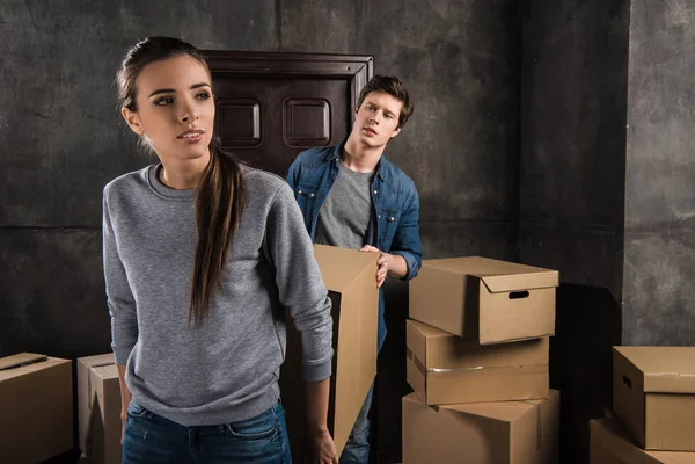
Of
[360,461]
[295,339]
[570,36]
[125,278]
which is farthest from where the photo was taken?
[570,36]

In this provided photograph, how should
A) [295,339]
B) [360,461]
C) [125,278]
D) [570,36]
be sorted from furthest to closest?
[570,36]
[360,461]
[295,339]
[125,278]

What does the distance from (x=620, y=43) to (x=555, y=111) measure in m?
0.53

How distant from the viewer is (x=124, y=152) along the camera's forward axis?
9.00ft

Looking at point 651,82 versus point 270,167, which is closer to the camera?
point 651,82

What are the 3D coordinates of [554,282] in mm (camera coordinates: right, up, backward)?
(824, -201, -2258)

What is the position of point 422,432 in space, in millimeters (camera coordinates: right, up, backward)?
(325, -868, -2461)

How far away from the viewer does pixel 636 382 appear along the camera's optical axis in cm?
177

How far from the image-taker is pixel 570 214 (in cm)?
258

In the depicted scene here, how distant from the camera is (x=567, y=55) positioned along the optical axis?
259 cm

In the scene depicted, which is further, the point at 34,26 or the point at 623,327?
the point at 34,26

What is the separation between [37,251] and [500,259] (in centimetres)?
235

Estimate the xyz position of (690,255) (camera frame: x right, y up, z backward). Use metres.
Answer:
(1.35, -0.09, -2.22)

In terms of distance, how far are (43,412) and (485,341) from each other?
1948mm

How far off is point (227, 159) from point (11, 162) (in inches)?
86.9

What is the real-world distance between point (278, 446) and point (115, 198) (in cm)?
50

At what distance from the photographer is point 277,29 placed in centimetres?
279

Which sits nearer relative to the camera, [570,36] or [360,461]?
[360,461]

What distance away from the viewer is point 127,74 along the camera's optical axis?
961 mm

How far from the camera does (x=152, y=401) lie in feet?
3.04

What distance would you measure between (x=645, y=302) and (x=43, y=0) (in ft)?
9.64

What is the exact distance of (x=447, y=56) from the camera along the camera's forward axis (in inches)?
115

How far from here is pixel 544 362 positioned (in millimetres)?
2391
